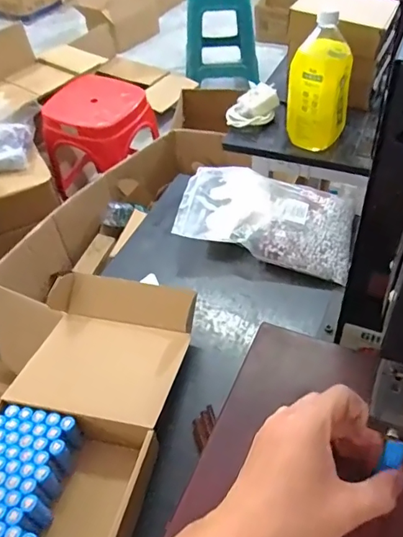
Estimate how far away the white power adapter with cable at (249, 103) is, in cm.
86.1
